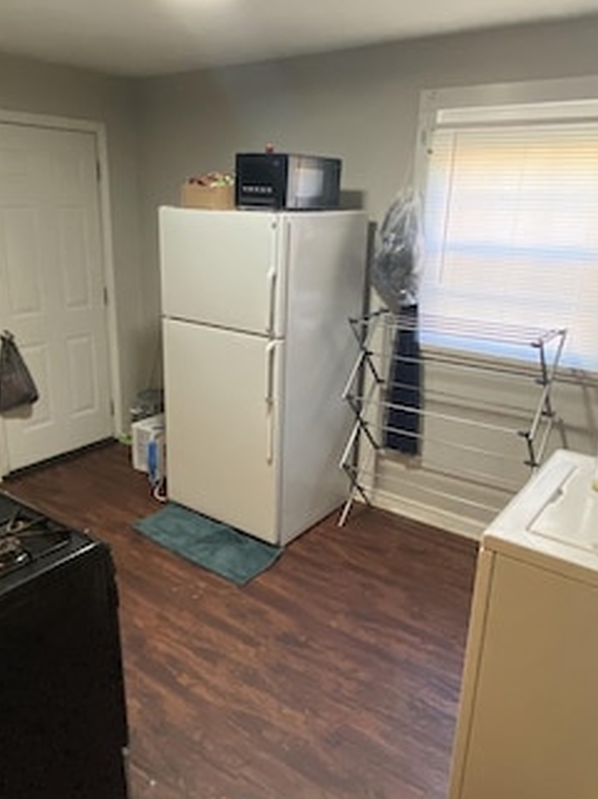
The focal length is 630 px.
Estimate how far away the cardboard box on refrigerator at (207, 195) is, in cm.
290.2
